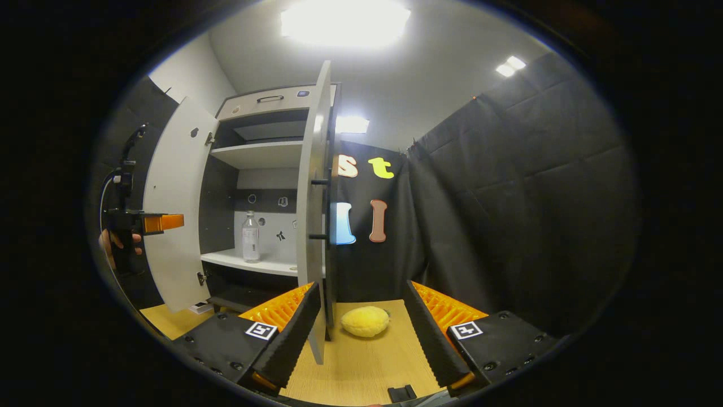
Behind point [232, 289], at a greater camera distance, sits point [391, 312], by 24.3cm.
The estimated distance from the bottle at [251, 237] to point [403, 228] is 101.5cm.
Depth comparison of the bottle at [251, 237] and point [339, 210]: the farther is point [339, 210].
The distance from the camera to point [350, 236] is 95.4cm.
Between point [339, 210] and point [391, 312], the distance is 71.5cm.
